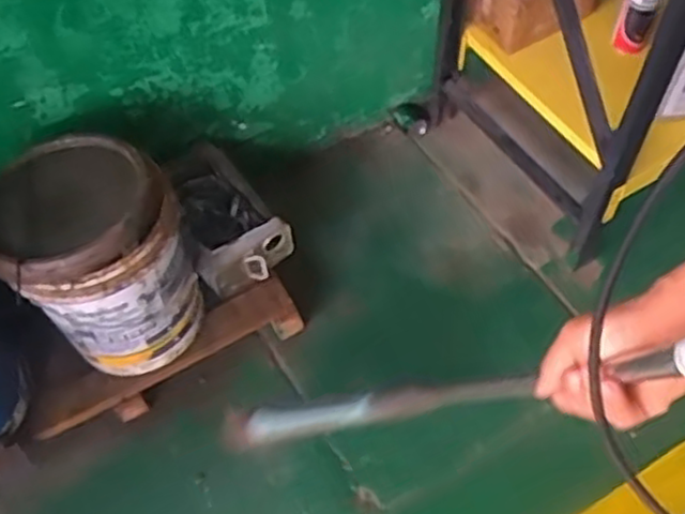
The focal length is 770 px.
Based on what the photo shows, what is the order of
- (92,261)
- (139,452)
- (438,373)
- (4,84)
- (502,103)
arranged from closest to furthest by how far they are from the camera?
1. (92,261)
2. (4,84)
3. (139,452)
4. (438,373)
5. (502,103)

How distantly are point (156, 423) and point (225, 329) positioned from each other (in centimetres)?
20.2

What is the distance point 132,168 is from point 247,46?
35.2 cm

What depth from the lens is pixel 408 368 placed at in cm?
147.8

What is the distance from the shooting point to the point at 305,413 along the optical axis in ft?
3.689

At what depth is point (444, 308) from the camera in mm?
1471

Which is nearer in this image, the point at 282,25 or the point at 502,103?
the point at 282,25

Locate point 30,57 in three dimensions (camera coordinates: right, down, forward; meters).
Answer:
(-0.477, -0.305, 1.188)

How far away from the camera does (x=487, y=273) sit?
1.500m

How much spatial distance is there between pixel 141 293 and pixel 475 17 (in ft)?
2.805

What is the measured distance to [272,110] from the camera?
4.972 feet

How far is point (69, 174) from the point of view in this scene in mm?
1178

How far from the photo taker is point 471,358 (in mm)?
1499

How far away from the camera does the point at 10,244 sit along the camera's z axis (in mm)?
1114

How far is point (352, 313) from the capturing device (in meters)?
1.467

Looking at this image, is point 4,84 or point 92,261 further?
point 4,84

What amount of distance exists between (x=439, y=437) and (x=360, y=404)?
10.07 inches

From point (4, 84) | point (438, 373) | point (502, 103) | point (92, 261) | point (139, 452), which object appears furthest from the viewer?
point (502, 103)

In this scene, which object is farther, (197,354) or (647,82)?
(197,354)

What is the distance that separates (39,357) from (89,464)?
0.679ft

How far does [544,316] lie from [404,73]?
583mm

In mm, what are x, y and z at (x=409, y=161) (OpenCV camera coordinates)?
(149, -213, 1704)

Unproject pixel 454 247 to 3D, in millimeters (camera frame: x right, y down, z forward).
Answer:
(228, -19, 1563)
